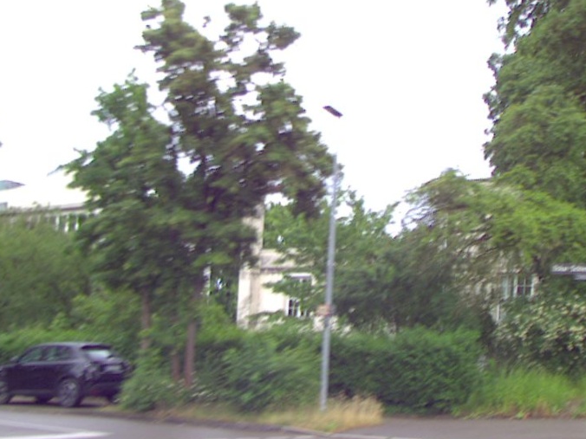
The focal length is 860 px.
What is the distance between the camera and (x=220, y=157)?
17009 millimetres

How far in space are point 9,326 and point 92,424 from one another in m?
14.9

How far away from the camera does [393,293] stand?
2197cm

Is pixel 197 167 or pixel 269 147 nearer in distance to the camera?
pixel 269 147

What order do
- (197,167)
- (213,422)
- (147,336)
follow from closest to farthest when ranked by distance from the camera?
(213,422) < (197,167) < (147,336)

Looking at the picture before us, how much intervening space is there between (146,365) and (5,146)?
47642mm

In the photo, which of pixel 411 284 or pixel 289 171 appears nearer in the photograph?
pixel 289 171

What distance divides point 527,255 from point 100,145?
9426mm

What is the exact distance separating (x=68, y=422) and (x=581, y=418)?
372 inches

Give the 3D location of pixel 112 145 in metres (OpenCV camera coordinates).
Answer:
(-3.88, -1.51, 18.58)

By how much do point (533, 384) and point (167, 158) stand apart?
8.64 metres

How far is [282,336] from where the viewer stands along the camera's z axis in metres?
20.5

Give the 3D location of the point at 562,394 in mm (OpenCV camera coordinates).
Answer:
(5370, 3363, 17137)

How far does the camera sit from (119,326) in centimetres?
2468

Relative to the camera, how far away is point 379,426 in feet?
50.6

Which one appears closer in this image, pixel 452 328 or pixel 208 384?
pixel 208 384

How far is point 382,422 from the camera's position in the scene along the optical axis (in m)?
16.1

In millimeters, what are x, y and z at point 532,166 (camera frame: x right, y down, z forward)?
(6458, -1319, 23820)

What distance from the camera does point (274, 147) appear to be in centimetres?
1619

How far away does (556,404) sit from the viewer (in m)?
16.9

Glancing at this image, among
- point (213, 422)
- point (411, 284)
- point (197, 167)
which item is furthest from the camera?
point (411, 284)

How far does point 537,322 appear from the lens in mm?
18675

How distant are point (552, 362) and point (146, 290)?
9.15m
